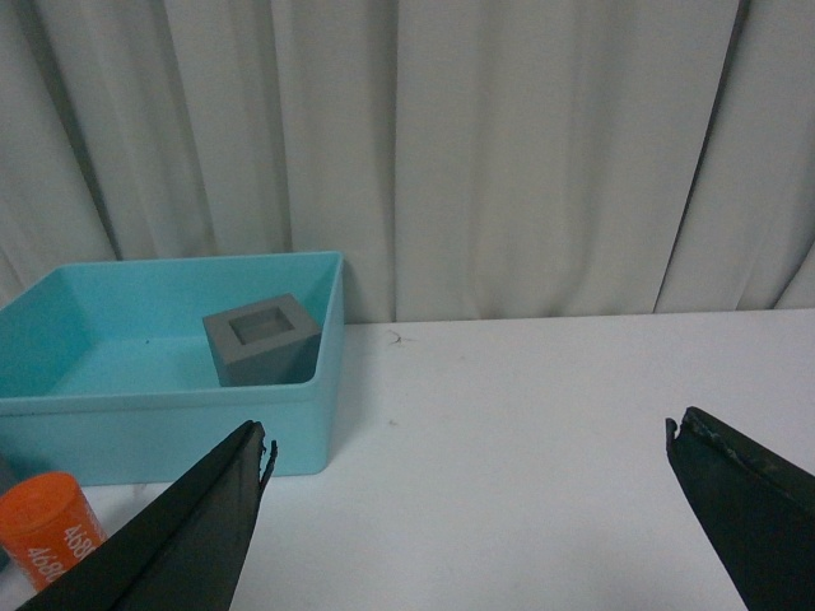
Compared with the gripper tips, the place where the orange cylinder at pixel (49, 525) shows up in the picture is lower.
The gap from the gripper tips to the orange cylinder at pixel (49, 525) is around 32 cm.
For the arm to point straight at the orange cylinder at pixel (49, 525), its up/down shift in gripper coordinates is 19 cm down.
